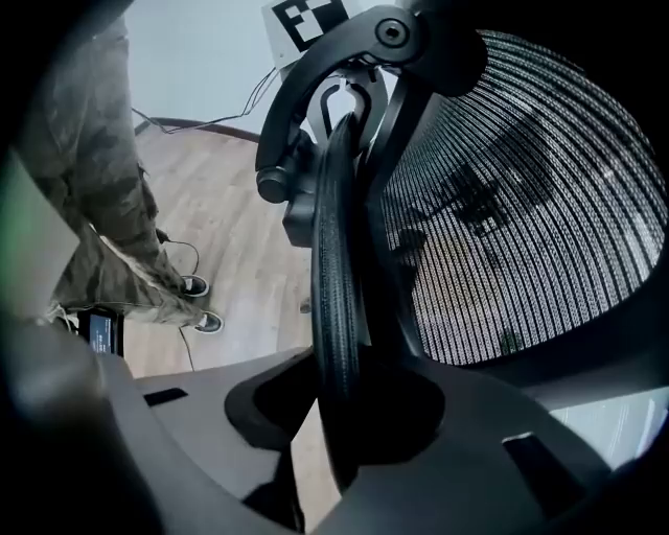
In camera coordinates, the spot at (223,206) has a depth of 36.0 in.
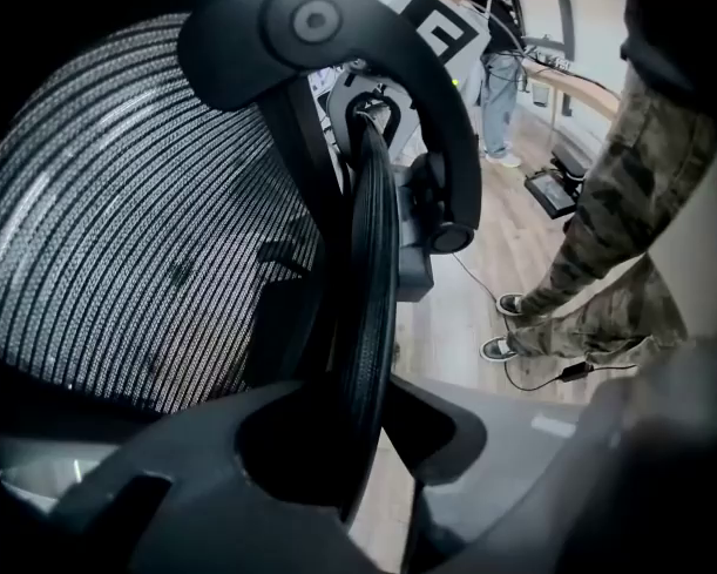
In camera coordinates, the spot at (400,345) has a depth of 34.7 in.
